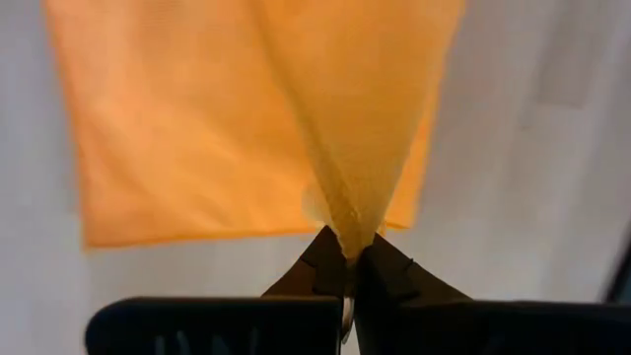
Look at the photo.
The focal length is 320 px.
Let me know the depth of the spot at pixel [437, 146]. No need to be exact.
Looking through the camera, the spot at pixel [437, 146] is about 200mm away.
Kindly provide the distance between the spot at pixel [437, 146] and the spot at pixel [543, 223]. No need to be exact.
The straight-line distance between the spot at pixel [437, 146] and the spot at pixel [543, 223] is 91mm.
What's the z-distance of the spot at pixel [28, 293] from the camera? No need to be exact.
From where the picture was taken, the spot at pixel [28, 293] is about 243mm away.
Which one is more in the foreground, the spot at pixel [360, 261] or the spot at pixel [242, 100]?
For the spot at pixel [360, 261] versus the spot at pixel [242, 100], closer to the camera is the spot at pixel [360, 261].
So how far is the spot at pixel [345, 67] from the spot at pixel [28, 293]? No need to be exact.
The Euclidean distance from the spot at pixel [345, 67] to the spot at pixel [28, 293] measures 289mm.
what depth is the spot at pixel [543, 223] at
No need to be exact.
The estimated depth of the spot at pixel [543, 223] from the camera is 210mm.
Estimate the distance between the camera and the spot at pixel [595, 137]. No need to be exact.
The photo places the spot at pixel [595, 137] at a depth of 194mm.
